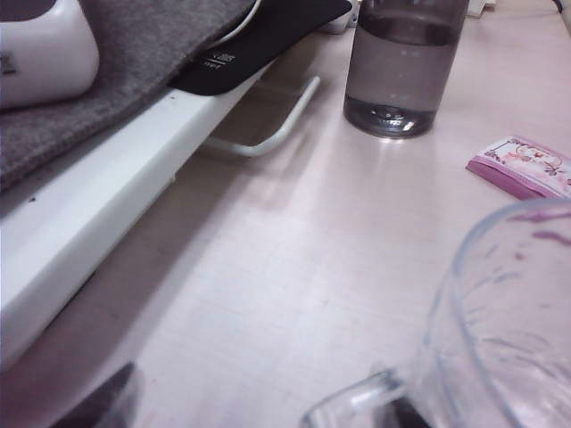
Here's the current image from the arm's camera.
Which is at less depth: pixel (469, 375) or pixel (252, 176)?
Pixel (469, 375)
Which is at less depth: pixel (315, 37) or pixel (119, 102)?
Pixel (119, 102)
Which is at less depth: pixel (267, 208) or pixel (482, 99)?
Pixel (267, 208)
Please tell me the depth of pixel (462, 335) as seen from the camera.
18.2 centimeters
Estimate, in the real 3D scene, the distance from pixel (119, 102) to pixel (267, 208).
9.5 centimeters
